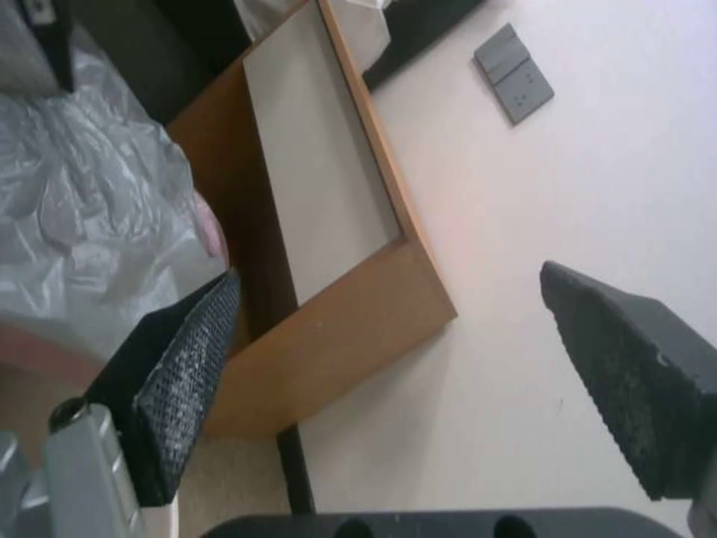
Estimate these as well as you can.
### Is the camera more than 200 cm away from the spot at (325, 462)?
nope

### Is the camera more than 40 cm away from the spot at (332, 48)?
yep

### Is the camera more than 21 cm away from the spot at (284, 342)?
yep

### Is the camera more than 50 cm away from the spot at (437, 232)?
yep

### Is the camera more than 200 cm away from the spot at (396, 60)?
nope

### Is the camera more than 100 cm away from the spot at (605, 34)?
nope

